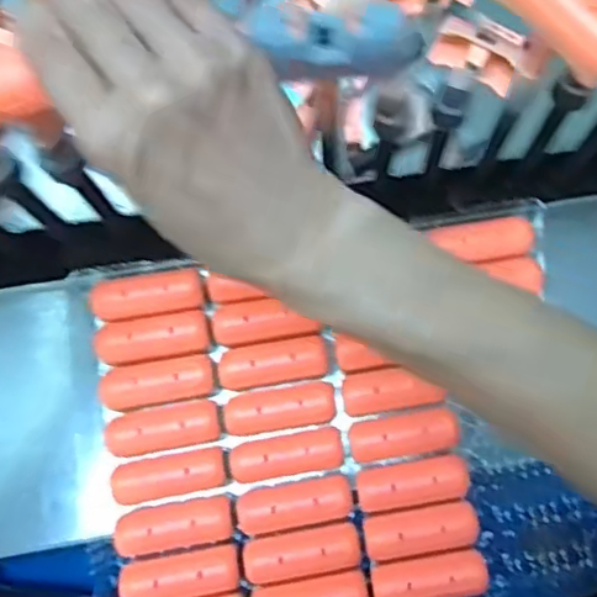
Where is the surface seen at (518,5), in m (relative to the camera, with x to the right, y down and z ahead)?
(0.105, -0.140, 0.338)

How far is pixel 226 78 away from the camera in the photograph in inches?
10.00

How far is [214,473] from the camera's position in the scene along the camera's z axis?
1.652 feet

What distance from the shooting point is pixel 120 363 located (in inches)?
20.60

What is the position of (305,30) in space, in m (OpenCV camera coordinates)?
(0.003, -0.124, 0.336)

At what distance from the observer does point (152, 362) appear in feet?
1.718

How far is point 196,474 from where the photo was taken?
1.647 ft

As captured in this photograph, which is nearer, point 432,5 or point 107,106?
point 107,106

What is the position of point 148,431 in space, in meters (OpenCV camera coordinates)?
(-0.100, 0.089, 0.509)

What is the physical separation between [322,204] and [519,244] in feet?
1.005

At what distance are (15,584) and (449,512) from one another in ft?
3.088

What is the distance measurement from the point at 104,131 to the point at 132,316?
0.292 meters

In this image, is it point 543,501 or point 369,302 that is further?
point 543,501

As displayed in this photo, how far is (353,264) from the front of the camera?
0.895ft

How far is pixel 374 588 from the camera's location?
0.494m

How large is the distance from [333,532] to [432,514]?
0.068m

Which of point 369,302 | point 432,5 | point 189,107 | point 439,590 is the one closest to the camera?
point 189,107

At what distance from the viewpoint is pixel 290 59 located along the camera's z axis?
338 millimetres

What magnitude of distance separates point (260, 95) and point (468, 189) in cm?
31.5

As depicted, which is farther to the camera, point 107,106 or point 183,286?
point 183,286

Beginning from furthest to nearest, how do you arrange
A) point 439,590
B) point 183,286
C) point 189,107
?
1. point 183,286
2. point 439,590
3. point 189,107

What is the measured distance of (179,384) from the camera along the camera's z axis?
519 millimetres

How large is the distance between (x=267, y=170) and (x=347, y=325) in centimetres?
6.4
